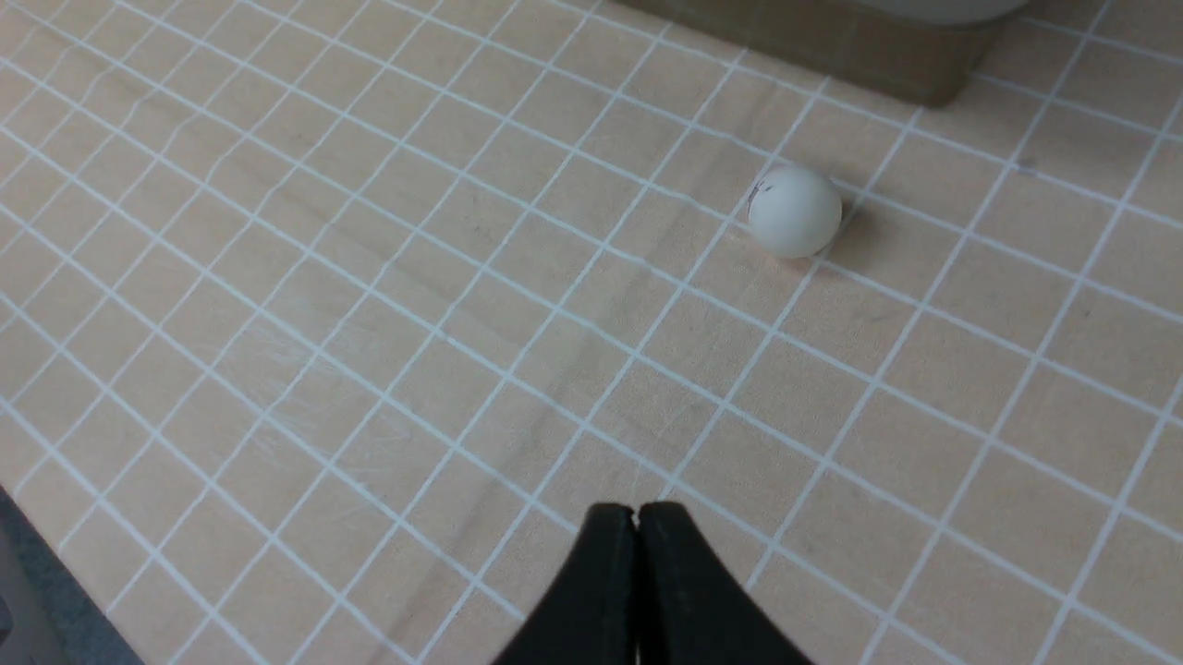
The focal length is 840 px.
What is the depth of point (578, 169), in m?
0.434
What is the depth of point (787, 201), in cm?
35.2
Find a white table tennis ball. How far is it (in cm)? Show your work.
Location: (795, 201)
Edge pixels: (748, 211), (841, 211)
Apparent size = 841 - 748 = 93 px
Real size ≈ 3.9 cm
Depth = focal length · real size / apparent size = 840 · 3.9 / 93 = 35.2 cm
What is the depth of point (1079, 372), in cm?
32.7
